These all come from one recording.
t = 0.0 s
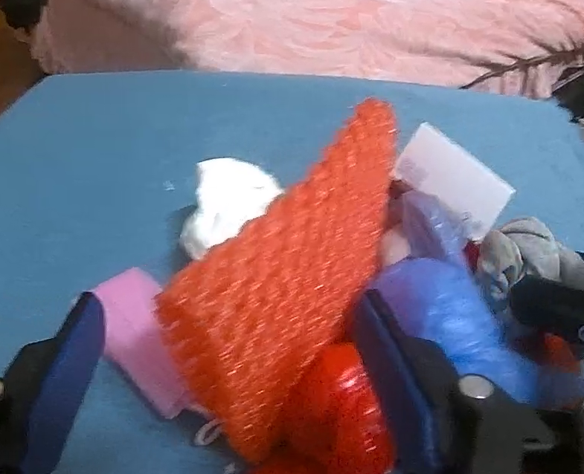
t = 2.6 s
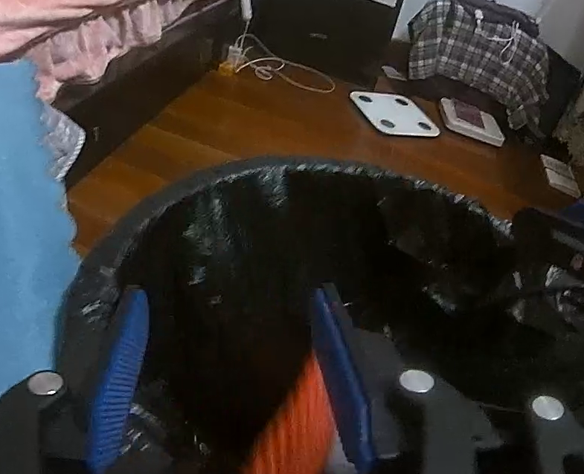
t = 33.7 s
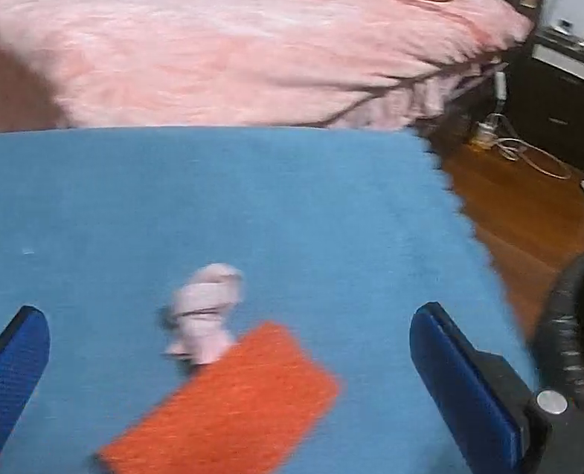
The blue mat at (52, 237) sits 33.4 cm from the camera.
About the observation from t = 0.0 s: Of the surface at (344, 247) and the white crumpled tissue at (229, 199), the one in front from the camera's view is the surface at (344, 247).
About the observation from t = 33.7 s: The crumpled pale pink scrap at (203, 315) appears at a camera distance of 27.4 cm.
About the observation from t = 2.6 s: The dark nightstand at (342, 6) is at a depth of 159.9 cm.
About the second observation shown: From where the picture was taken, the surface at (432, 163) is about 147.9 cm away.
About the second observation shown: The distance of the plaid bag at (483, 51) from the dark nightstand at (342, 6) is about 62.4 cm.
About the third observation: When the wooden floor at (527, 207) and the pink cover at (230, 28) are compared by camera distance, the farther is the wooden floor.
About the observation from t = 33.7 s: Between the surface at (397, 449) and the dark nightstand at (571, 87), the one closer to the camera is the surface at (397, 449).
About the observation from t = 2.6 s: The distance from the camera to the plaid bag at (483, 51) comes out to 166.4 cm.
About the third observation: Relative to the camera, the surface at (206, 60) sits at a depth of 66.3 cm.
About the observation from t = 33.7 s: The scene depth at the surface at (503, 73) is 169.0 cm.
